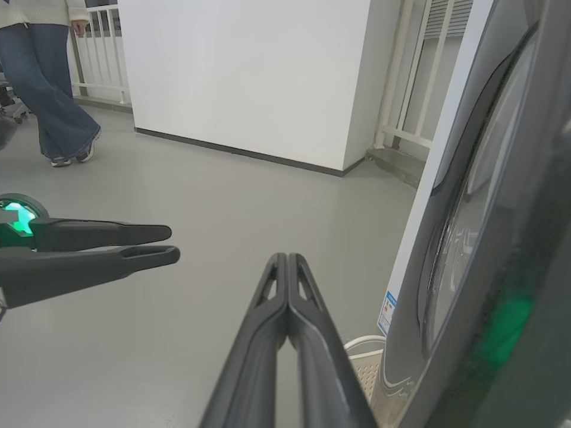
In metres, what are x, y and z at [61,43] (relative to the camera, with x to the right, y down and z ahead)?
(-1.113, -0.848, 1.379)

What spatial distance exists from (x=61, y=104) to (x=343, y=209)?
154.3cm

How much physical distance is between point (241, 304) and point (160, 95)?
1.78m

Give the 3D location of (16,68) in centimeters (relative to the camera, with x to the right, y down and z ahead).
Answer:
(-125.2, -68.0, 127.4)

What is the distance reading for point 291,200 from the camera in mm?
1348

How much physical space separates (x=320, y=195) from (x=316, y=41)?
0.87m

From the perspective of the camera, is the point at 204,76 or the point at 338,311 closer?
the point at 338,311

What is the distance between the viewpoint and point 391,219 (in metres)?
1.26

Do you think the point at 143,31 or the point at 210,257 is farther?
the point at 143,31

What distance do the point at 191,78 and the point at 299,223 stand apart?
1.38m

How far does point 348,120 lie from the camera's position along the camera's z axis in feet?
5.32

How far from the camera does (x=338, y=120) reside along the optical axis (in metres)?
1.65

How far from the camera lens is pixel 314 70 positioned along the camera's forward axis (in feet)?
5.42

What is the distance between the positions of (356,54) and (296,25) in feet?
1.24

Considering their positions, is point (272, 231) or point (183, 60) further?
point (183, 60)

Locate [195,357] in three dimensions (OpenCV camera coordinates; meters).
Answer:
(-0.185, 0.297, 0.602)

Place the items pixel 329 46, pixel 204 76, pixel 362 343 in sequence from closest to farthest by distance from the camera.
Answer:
pixel 362 343 < pixel 329 46 < pixel 204 76

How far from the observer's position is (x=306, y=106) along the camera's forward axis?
1.72m

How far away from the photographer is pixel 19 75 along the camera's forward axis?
50.74 inches

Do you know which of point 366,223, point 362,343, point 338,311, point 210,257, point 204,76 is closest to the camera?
point 362,343

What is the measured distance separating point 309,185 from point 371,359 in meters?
1.08

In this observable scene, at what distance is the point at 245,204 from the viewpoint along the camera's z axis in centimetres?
126.1

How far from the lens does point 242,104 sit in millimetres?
1881
